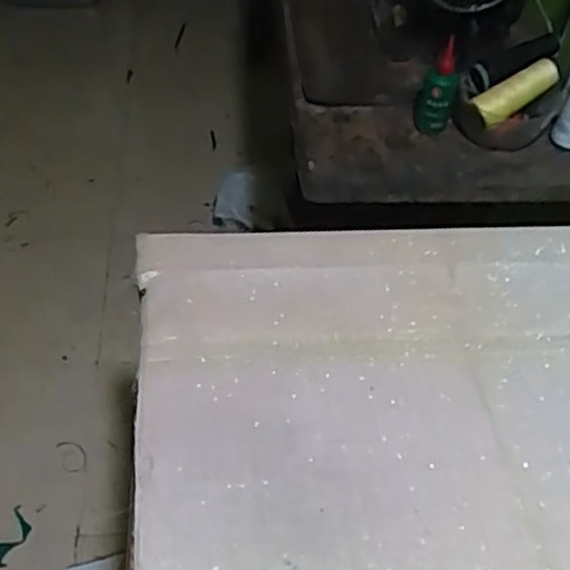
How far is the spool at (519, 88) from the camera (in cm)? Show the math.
Edges: (479, 115), (558, 69)
True span ≈ 11.1 cm
Span in the image = √((558 − 479)² + (115 − 69)²) = 91 px
Focal length ≈ 730 px
Distance from the camera = focal length × true span ÷ span in the image = 730 × 11.1 ÷ 91 = 89.0 cm
